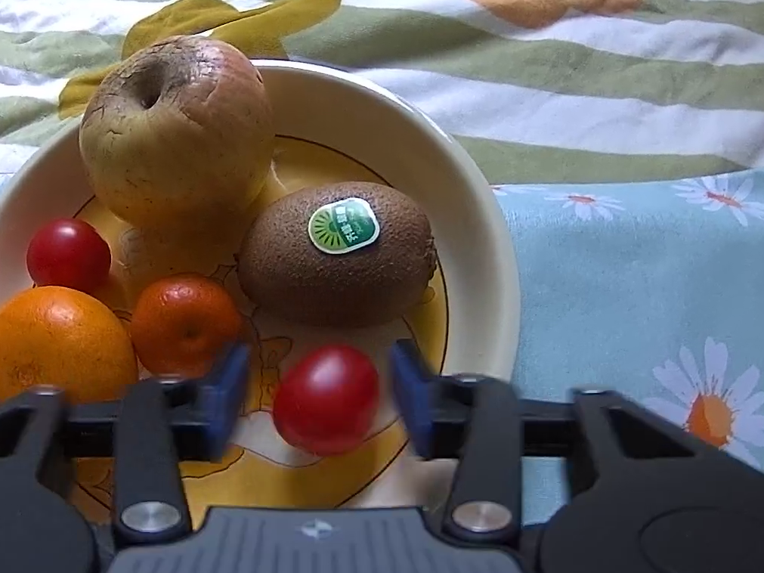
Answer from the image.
Prompt: Can I get the width of the brownish apple?
1: 0.118 m
2: 0.068 m
Response: 2: 0.068 m

Prompt: 0.05 m of clearance, enough for the red tomato near 326,401?
1: No
2: Yes
Response: 2: Yes

Prompt: how wide would u say the kiwi is
1: 0.063 m
2: 0.031 m
3: 0.127 m
Response: 1: 0.063 m

